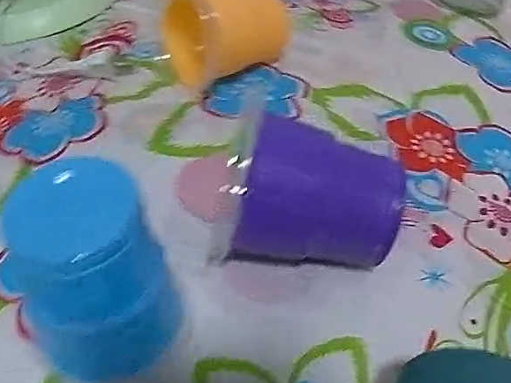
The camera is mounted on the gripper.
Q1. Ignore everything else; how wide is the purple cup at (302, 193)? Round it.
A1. 3 inches.

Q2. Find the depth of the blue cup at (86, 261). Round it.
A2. 7 inches.

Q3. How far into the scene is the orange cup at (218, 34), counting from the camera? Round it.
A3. 13 inches.

